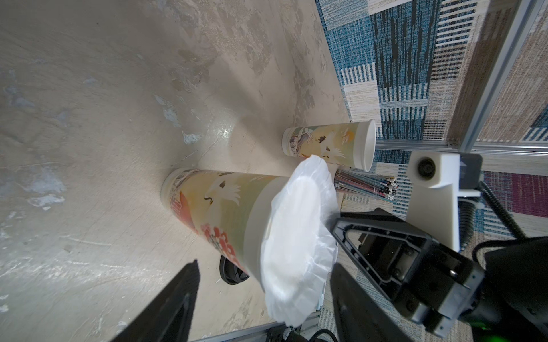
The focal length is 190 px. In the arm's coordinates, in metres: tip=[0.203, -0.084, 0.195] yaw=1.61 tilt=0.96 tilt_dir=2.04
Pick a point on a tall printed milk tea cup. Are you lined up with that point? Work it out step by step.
Tall printed milk tea cup: at (225, 204)
Going straight down, the gripper lands at: (130, 203)
Gap right in the image ≈ 0.021 m
Gap up in the image ≈ 0.018 m
Image right, in the arm's axes = (cos(yaw), sin(yaw)) = (cos(1.61), sin(1.61)) = (-0.039, 0.999)
Image up, in the arm's axes = (-sin(yaw), cos(yaw)) = (-0.999, -0.039)
Move = gap right × image right + gap up × image up = 0.021 × (-0.039, 0.999) + 0.018 × (-0.999, -0.039) = (-0.019, 0.020) m
Target = tip + move = (0.203, -0.084) + (-0.019, 0.020) = (0.184, -0.064) m
Distance to move = √((-0.019)² + 0.020²) = 0.028 m
Lined up (within 0.02 m)? 0.028 ≥ 0.02, so no
